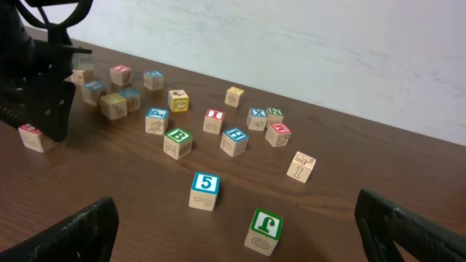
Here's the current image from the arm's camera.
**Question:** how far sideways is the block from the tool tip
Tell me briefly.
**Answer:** Probably 24.9 centimetres left.

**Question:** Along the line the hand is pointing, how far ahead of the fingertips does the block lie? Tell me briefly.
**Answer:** 18.7 centimetres.

